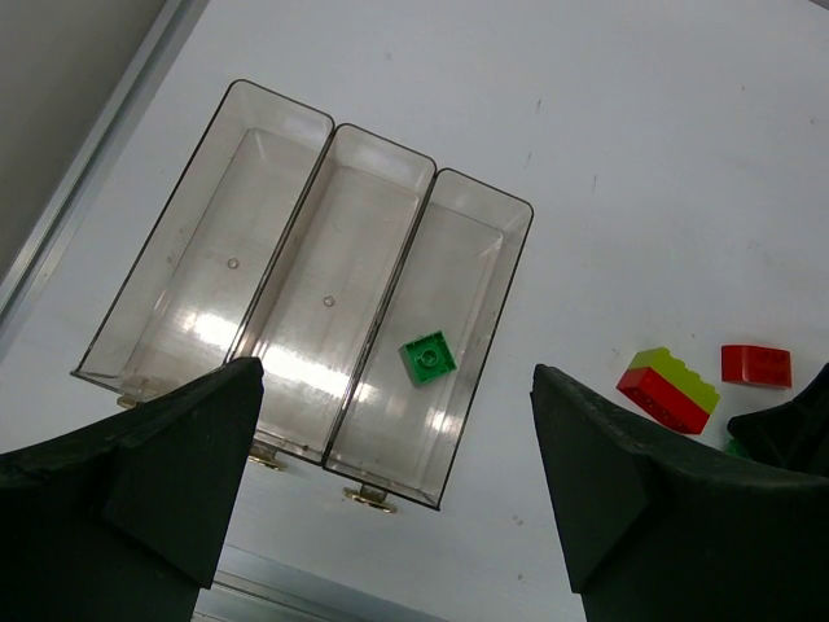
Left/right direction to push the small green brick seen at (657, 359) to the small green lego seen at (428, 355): left.
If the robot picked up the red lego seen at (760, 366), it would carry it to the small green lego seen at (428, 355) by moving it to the left in the frame.
